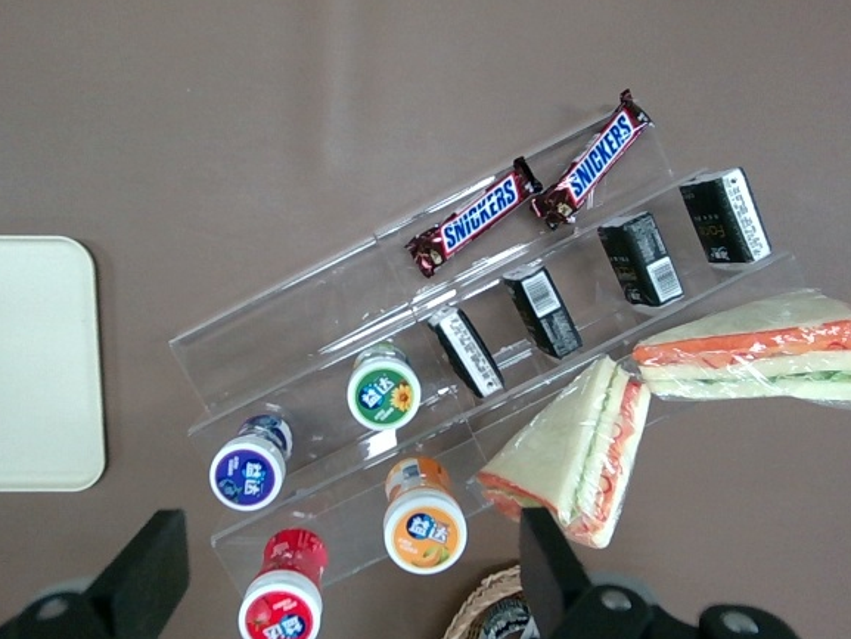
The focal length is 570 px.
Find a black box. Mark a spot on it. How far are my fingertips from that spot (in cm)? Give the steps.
Where the fingertips would meet: pixel (358, 513), depth ≈ 15.5 cm
Black box: pixel (631, 239), depth ≈ 44.6 cm
Ahead = object depth − fingertip depth = 44.6 − 15.5 = 29.1 cm
Right of the fingertips ≈ 19.7 cm
Down from the fingertips ≈ -11.5 cm
Total distance = √(ahead² + right² + down²) = √(29.1² + 19.7² + (-11.5)²) = 37.0 cm
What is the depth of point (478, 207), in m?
0.530
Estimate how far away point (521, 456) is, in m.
0.417
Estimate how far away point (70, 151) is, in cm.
56.5
